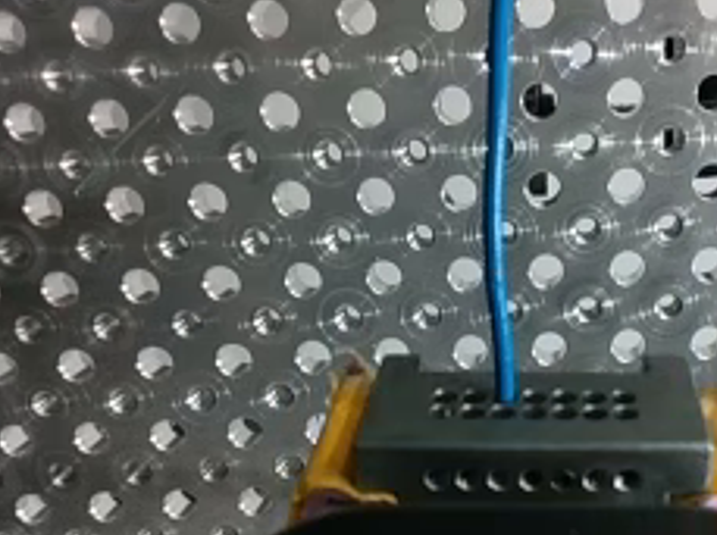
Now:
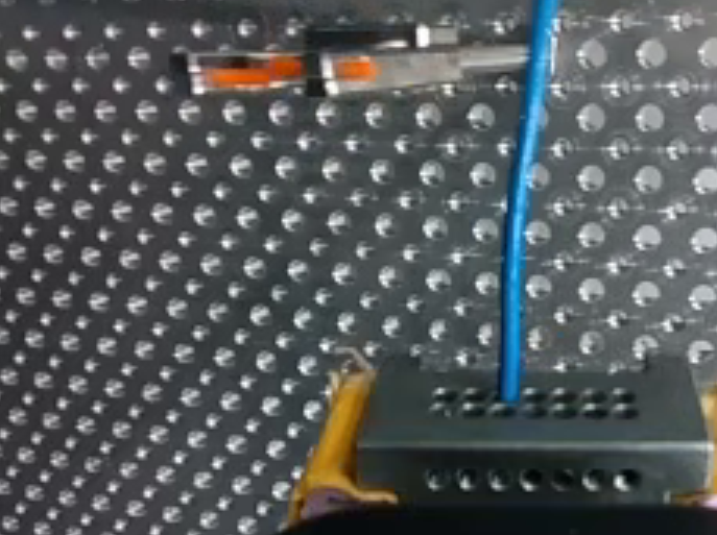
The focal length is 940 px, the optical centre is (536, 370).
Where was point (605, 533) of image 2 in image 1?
on the gripper
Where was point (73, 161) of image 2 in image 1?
out of view
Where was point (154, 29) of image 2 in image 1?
out of view
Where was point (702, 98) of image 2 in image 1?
out of view
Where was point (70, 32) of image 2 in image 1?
out of view
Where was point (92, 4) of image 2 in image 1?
out of view
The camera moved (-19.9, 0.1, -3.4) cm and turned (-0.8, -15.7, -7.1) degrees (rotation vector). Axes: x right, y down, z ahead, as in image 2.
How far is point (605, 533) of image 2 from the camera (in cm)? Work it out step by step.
Same point in image 1: it moves with the camera, so can't triangulate
Depth ≈ 8.6 cm
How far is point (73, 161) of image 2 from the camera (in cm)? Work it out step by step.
Same point in image 1: out of view, so can't triangulate
Depth ≈ 39.5 cm
